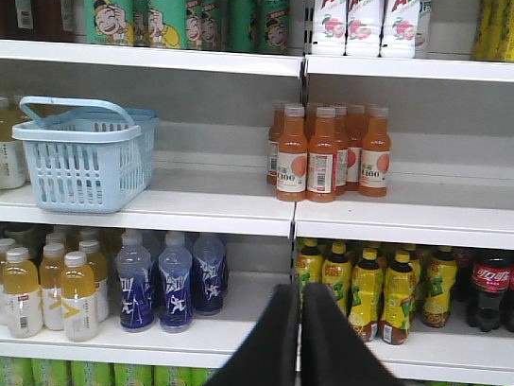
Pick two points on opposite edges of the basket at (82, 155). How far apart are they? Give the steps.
Real size ≈ 25.6 cm
Opposite edges: (25, 152), (153, 159)
Size in pixels = sqrt((153 - 25)^2 + (159 - 152)^2) = 128 px
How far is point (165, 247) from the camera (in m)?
1.01
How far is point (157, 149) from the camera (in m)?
1.21
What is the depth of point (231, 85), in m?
1.16
